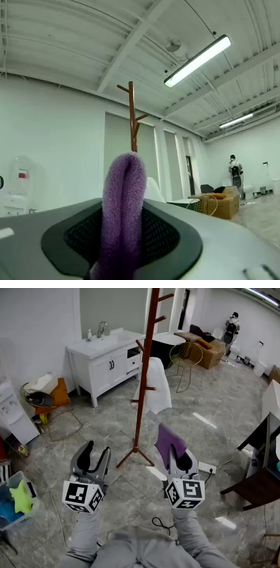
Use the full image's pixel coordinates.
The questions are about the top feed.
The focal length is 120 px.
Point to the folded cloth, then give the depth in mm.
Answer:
(120, 234), 70 mm

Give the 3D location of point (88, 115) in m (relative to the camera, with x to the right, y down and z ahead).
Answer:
(-0.923, -0.449, 1.961)

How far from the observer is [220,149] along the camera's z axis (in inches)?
159.05

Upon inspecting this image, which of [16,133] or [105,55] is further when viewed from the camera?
[105,55]

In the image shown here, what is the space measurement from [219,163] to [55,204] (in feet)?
16.32

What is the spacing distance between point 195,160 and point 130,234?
4.24m

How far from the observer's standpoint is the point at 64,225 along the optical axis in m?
0.05

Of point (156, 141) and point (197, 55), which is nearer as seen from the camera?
point (197, 55)

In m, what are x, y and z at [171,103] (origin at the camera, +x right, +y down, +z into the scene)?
(0.794, -0.918, 2.859)

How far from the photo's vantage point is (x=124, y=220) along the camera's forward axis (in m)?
0.07

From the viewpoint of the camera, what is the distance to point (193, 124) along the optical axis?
402.3cm

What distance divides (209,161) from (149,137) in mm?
2965

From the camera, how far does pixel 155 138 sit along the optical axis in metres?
3.13

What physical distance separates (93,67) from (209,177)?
16.486 ft

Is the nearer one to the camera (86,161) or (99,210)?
(99,210)

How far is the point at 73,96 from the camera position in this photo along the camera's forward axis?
1.87 metres

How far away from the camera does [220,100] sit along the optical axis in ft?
8.78

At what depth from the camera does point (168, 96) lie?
8.623ft
